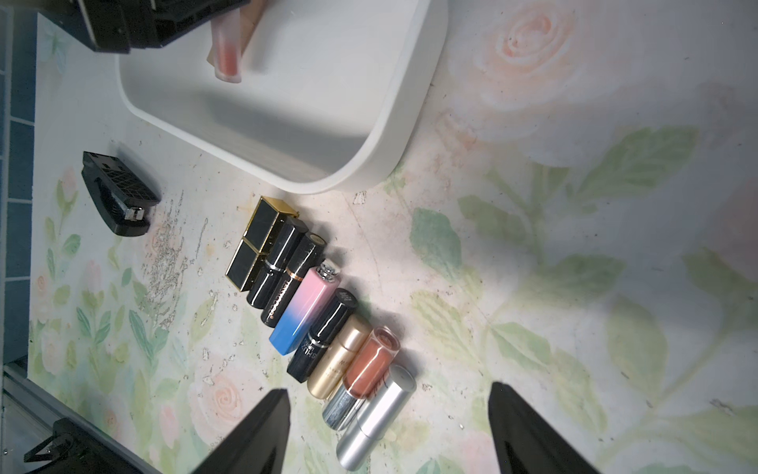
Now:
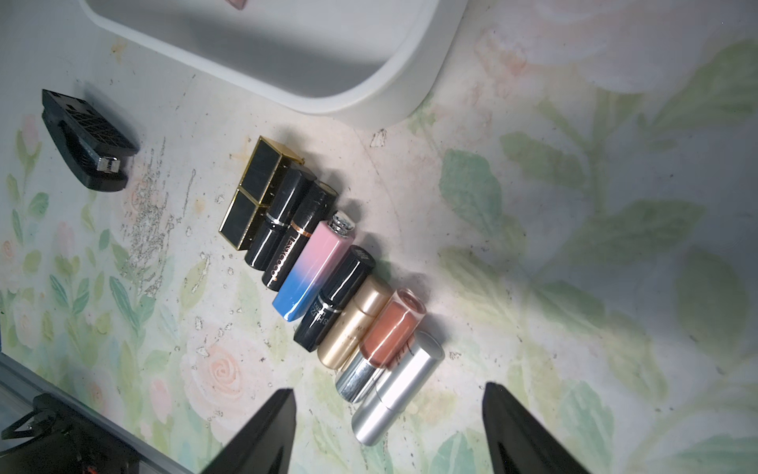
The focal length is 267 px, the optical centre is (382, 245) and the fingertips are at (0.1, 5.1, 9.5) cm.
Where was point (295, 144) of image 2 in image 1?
[291, 200]
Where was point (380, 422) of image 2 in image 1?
[360, 448]
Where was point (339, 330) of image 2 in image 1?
[325, 363]
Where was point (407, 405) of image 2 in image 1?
[384, 433]
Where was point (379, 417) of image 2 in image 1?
[359, 444]
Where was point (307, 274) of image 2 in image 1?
[299, 313]
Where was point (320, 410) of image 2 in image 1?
[311, 437]
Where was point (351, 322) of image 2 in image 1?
[335, 357]
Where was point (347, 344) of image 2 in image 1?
[332, 376]
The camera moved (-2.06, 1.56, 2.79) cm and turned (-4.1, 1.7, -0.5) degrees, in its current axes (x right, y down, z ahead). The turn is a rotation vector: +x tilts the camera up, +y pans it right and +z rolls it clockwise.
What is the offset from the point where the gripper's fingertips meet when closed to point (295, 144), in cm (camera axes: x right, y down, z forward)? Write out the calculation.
Same point in image 1: (291, 200)
Lens distortion: small, but non-square pixels can throw off triangulation
Depth by eye ≈ 19.5 cm
Right of the camera ≈ -6.4 cm
Down from the camera ≈ -6.9 cm
From the fingertips = (right, down, depth) − fingertips = (-6.4, -6.9, 19.5) − (0.1, 5.1, 9.5) = (-6.5, -12.0, 10.0) cm
Between the fingers? no
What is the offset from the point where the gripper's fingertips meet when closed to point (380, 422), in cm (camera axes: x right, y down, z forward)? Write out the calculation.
Same point in image 1: (360, 448)
Lens distortion: small
Corrected for the turn = (360, 448) rotated by (4.1, -1.7, 0.5) degrees = (352, 420)
Disparity in x = 352 − 380 = -28 px
Pixels from centre = 352 − 382 = -30 px
Depth = (focal length × move right − pixels from centre × move ahead) ÷ disparity = (267 × (-2.06) − (-30) × 2.79) ÷ (-28) = (-550.02 − (-83.7)) ÷ (-28) = -466.32 ÷ (-28) = 16.7 cm
Right of the camera ≈ -0.1 cm
Down from the camera ≈ 10.3 cm
From the fingertips = (right, down, depth) − fingertips = (-0.1, 10.3, 16.7) − (0.1, 5.1, 9.5) = (-0.2, 5.2, 7.2) cm
Between the fingers? no
